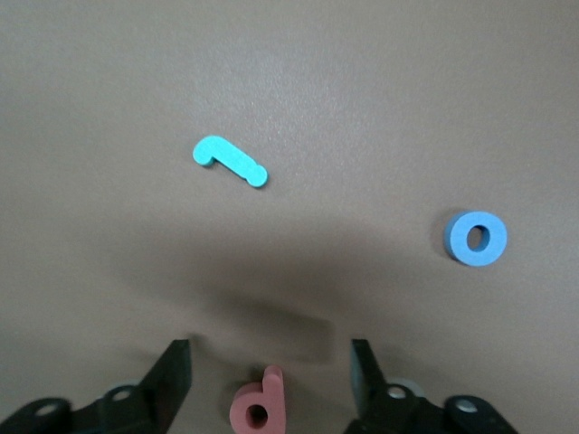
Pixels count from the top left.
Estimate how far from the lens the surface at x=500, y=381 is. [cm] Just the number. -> 16
